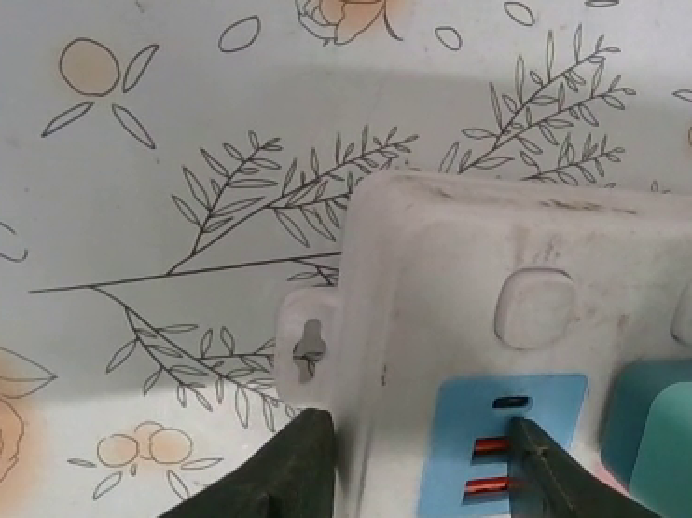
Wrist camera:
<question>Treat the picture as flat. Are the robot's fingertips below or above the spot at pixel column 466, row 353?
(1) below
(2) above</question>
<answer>(1)</answer>
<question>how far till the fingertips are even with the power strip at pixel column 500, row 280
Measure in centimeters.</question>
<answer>1.1 cm.</answer>
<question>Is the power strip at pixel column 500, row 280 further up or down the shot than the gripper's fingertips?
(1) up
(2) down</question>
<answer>(1)</answer>
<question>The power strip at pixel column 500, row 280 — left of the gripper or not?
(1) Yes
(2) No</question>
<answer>(2)</answer>
